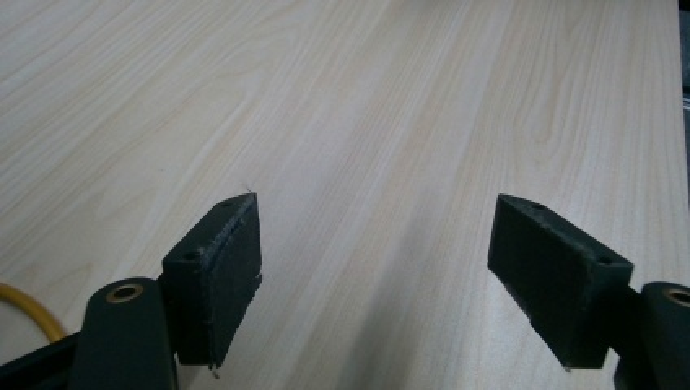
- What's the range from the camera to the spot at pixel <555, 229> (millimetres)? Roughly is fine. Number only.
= 78
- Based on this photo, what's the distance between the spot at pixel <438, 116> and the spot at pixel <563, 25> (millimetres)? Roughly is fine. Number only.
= 129
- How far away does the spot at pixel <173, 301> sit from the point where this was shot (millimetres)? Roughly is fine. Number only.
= 68
